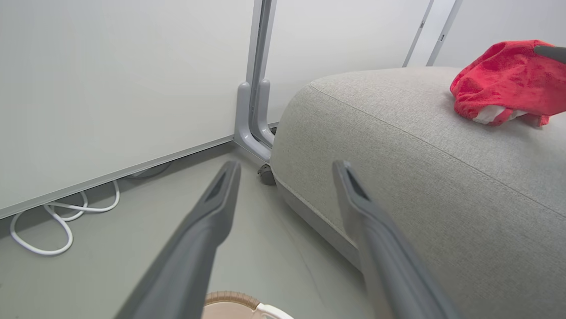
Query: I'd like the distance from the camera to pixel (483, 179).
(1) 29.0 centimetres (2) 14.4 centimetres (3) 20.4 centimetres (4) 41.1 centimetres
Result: 1
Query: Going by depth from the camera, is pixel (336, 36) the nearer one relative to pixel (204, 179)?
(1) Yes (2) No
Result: 2
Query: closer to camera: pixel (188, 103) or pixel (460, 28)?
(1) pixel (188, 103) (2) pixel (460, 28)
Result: 1
